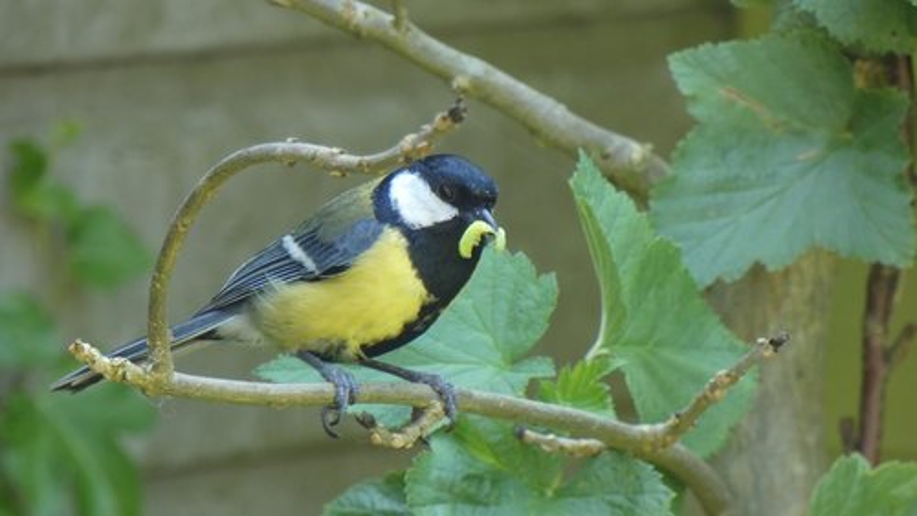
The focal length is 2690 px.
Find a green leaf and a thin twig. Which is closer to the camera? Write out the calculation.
Green leaf: pixel (655, 316), depth ≈ 80.4 cm
Thin twig: pixel (485, 404), depth ≈ 72.1 cm
Compare the depths: 72.1 < 80.4
Answer: thin twig
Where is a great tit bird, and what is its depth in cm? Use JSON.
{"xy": [351, 280], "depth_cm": 80.5}
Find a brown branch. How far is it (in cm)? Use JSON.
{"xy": [244, 162], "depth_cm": 63.2}
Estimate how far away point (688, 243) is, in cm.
82.7
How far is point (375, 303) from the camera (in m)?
0.801
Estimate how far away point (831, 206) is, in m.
0.817
